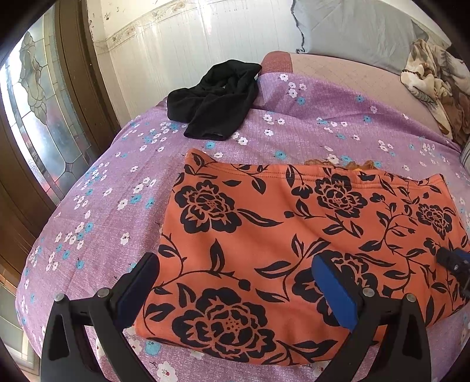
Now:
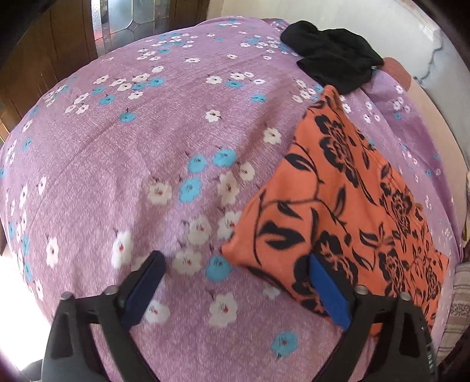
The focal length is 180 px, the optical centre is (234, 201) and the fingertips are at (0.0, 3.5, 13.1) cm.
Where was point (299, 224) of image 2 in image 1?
[170, 298]
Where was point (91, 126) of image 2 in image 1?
[63, 278]
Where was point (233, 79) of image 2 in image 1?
[135, 194]
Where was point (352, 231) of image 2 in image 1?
[246, 274]
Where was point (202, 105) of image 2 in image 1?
[117, 233]
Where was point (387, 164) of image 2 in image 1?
[288, 168]
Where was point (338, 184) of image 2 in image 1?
[208, 243]
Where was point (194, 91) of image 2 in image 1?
[111, 224]
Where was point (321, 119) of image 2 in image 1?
[181, 193]
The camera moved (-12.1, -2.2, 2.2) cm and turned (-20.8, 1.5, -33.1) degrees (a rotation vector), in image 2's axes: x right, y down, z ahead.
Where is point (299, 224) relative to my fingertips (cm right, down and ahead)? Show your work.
Same point in image 1: (170, 298)
Lens distortion: too large to triangulate
Estimated depth ≈ 11.4 cm
Right of the camera ≈ 4.3 cm
Down from the camera ≈ 1.5 cm
From the fingertips = (right, down, depth) − fingertips = (4.3, 1.5, 11.4) − (0.0, 3.5, 13.1) = (4.3, -2.0, -1.7) cm
Between the fingers? no
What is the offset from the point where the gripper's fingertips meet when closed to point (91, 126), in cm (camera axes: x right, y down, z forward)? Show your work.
Same point in image 1: (63, 278)
Lens distortion: too large to triangulate
Estimated depth ≈ 14.4 cm
Right of the camera ≈ -16.3 cm
Down from the camera ≈ -8.6 cm
From the fingertips = (right, down, depth) − fingertips = (-16.3, -8.6, 14.4) − (0.0, 3.5, 13.1) = (-16.3, -12.1, 1.3) cm
Between the fingers? no
